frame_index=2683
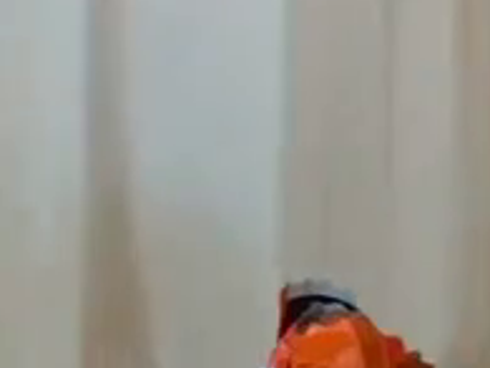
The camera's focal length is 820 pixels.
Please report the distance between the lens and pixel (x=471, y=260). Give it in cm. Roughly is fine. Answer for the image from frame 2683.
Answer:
21
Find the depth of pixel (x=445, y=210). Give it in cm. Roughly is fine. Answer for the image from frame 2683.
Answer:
20
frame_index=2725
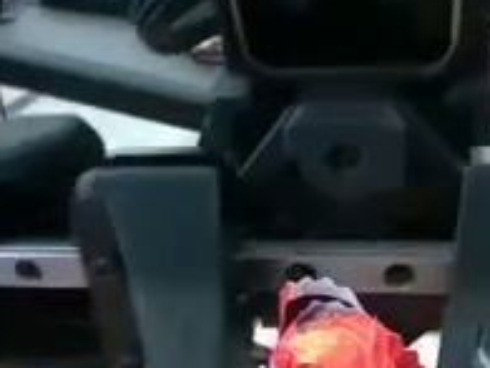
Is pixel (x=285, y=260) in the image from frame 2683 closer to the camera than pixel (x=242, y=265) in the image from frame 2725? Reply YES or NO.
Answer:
NO
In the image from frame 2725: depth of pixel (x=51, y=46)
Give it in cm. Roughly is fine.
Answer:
104
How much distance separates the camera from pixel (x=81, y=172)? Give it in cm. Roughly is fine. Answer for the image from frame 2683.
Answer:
19
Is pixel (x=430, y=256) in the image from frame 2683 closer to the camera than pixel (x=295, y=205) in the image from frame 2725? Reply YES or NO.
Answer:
NO
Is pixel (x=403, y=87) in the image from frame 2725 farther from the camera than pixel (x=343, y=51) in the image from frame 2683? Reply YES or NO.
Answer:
NO
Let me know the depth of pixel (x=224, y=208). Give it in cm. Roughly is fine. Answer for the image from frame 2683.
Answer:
19
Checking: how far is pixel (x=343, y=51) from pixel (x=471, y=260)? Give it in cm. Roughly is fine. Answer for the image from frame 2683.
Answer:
6
